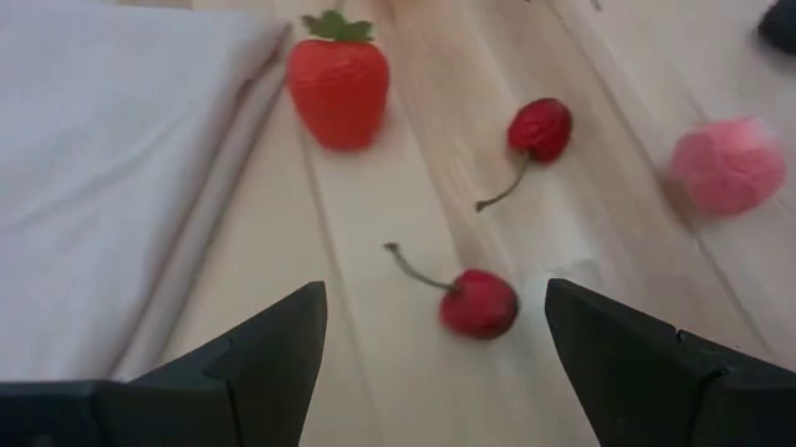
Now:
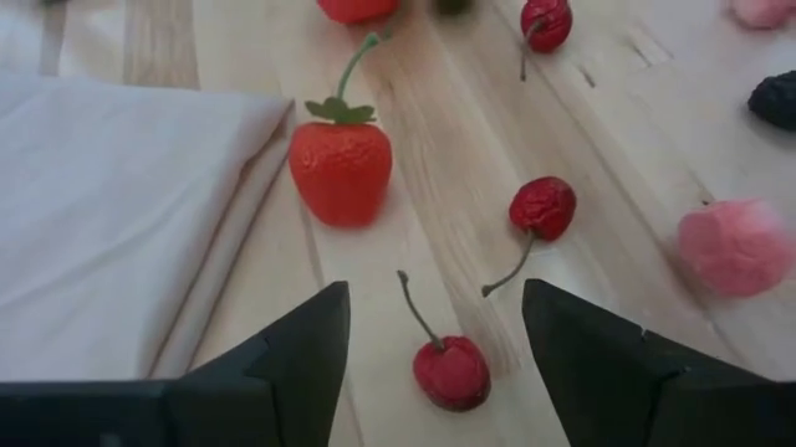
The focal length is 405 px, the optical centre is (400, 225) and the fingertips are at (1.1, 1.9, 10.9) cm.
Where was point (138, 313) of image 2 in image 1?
[139, 235]
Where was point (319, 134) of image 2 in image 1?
[316, 50]
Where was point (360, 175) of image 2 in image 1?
[357, 93]
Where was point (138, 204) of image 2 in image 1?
[134, 129]
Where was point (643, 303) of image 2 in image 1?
[634, 225]
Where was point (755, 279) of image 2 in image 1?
[744, 196]
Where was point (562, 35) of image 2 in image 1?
out of view
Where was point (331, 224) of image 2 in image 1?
[328, 145]
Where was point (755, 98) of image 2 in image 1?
[766, 21]
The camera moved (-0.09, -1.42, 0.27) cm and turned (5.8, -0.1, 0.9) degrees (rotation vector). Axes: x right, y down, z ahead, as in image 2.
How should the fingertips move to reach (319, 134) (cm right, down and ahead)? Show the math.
Same point in image 1: (316, 50)
Lens distortion: small
Corrected for the turn = (316, 50) rotated by (-5.8, 0.1, -0.9) degrees = (318, 98)
Parallax in y = 98 - 134 = -36 px
Pixels from centre = 98 - 225 = -127 px
Depth = (focal length × move down - pixels from centre × move ahead) / parallax = (405 × (-1.42) - (-127) × 0.27) / (-36) = (-575.1 - (-34.29)) / (-36) = -540.81 / (-36) = 15.0 cm
Right of the camera = (x - centre x) × depth / focal length = (319 - 400) × 15.0 / 405 = -3.0 cm
Down from the camera = (y - centre y) × depth / focal length = (134 - 225) × 15.0 / 405 = -3.4 cm
Offset = (right, down, depth) - fingertips = (-3.0, -3.4, 15.0) - (1.1, 1.9, 10.9) = (-4.1, -5.3, 4.1) cm
Between the fingers? no
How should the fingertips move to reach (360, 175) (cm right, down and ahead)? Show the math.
Same point in image 1: (357, 93)
Lens distortion: small
Corrected for the turn = (357, 93) rotated by (-5.8, 0.1, -0.9) degrees = (357, 138)
Parallax in y = 138 - 175 = -37 px
Pixels from centre = 138 - 225 = -87 px
Depth = (focal length × move down - pixels from centre × move ahead) / parallax = (405 × (-1.42) - (-87) × 0.27) / (-37) = (-575.1 - (-23.49)) / (-37) = -551.61 / (-37) = 14.9 cm
Right of the camera = (x - centre x) × depth / focal length = (360 - 400) × 14.9 / 405 = -1.5 cm
Down from the camera = (y - centre y) × depth / focal length = (175 - 225) × 14.9 / 405 = -1.8 cm
Offset = (right, down, depth) - fingertips = (-1.5, -1.8, 14.9) - (1.1, 1.9, 10.9) = (-2.6, -3.7, 4.0) cm
Between the fingers? no
